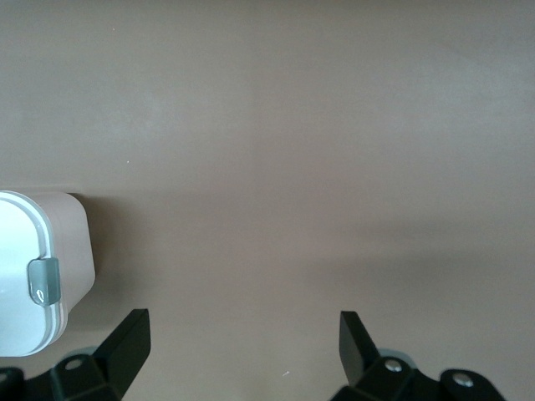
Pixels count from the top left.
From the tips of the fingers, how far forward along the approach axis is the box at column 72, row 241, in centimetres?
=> 33.5 centimetres.
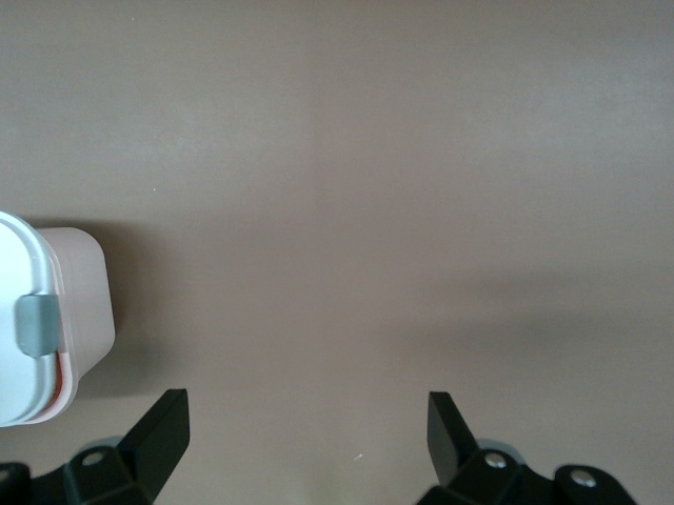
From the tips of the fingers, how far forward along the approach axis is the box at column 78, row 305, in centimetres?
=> 31.4 centimetres.
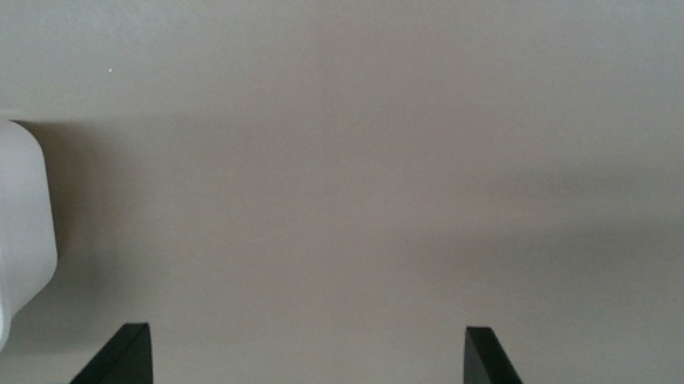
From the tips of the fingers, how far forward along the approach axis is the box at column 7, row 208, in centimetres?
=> 31.0 centimetres.
